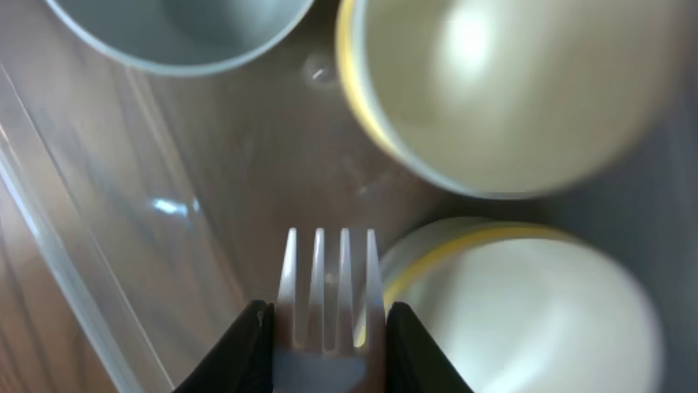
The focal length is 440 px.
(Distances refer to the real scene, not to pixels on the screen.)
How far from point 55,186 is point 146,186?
4.1 centimetres

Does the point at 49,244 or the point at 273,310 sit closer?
the point at 273,310

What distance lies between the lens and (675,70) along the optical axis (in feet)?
0.76

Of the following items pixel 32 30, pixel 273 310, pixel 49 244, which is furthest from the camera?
pixel 49 244

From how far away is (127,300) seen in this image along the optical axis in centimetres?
21.3

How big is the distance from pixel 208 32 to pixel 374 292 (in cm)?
14.8

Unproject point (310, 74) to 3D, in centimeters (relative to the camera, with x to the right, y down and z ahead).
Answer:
(-1.8, -5.7, 20.2)

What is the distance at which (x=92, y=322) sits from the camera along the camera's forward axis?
0.21 metres

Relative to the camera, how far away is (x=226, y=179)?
0.21m

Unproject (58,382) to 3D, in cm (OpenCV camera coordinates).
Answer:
(-14.7, 9.4, 21.8)

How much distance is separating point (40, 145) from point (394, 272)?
172 millimetres

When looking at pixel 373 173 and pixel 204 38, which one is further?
pixel 373 173

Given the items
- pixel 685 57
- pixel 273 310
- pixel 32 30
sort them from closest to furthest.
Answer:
pixel 273 310, pixel 32 30, pixel 685 57

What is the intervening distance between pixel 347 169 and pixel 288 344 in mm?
132

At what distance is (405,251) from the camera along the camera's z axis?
220mm

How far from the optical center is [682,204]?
24.8cm

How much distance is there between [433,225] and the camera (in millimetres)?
227

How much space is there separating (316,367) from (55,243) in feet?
0.57

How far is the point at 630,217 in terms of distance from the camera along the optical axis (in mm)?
245

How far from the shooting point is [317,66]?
7.94 inches

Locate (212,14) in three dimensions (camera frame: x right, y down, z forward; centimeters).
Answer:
(-6.0, -8.0, 18.8)

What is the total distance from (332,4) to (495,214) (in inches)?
5.19

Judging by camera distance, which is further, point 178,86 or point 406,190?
point 406,190
